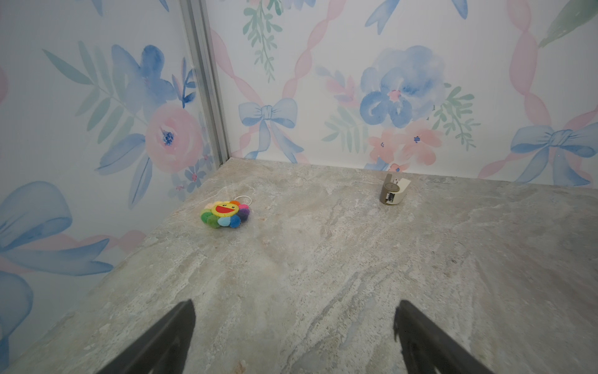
[INFO] jaw tip to the rainbow flower plush distance (cm): 23.9
